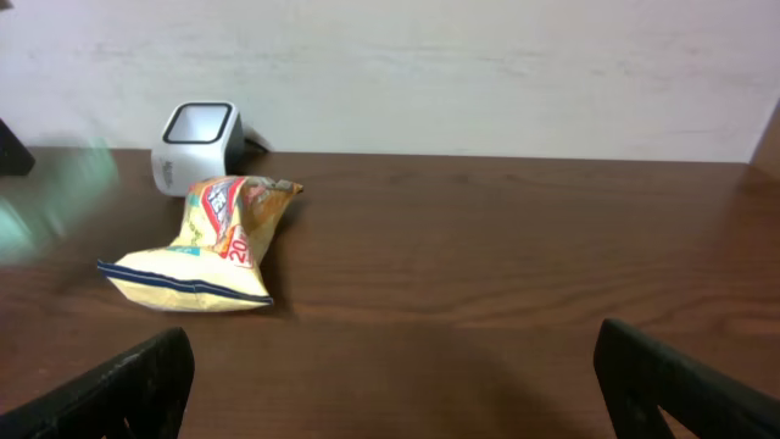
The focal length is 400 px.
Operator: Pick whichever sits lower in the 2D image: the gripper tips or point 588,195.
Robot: the gripper tips
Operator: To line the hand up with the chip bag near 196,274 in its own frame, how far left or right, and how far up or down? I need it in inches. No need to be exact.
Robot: left: 6 inches; down: 3 inches
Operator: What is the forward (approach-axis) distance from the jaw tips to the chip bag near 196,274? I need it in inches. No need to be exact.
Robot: 7 inches
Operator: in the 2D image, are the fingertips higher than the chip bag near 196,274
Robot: no
